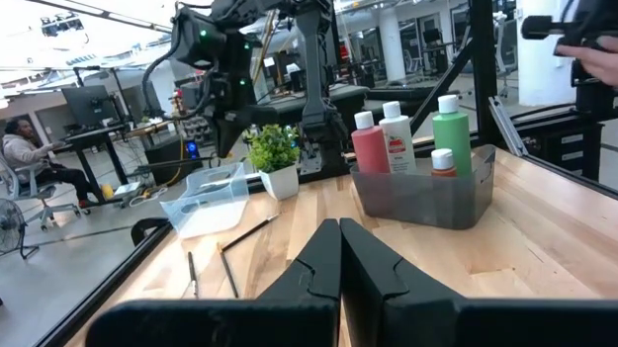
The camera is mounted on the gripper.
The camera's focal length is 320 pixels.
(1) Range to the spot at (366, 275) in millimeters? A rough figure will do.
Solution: Close to 70 mm.
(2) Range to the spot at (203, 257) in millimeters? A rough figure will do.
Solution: Close to 532 mm.
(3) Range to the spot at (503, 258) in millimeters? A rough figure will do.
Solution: Close to 361 mm.
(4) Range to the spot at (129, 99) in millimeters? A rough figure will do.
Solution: Close to 4380 mm.
